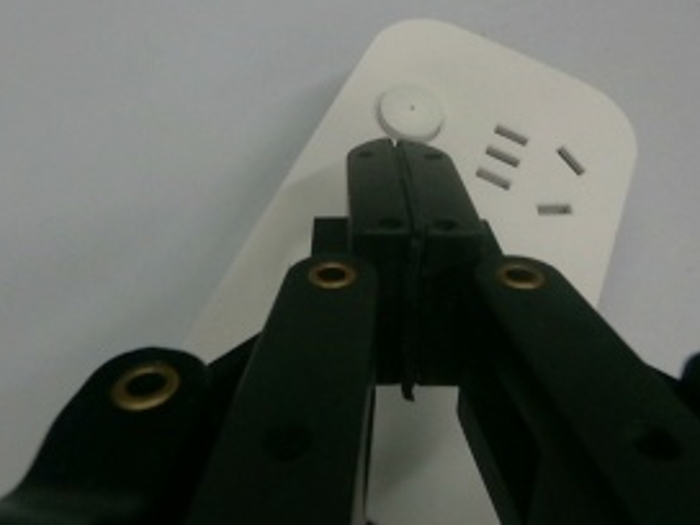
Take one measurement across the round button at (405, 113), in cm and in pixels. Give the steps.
Real span ≈ 1.4 cm
Opposite edges: (379, 113), (441, 113)
Span in the image = 441 - 379 = 62 px
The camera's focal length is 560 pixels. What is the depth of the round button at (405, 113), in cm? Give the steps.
Depth = focal length × real span / span in the image = 560 × 1.4 / 62 = 12.6 cm
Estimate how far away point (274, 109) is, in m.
0.16
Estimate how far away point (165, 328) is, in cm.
12.8
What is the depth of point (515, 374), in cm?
6.4
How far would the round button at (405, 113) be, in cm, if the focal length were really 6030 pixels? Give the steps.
Depth = focal length × real span / span in the image = 6030 × 1.4 / 62 = 136.2 cm
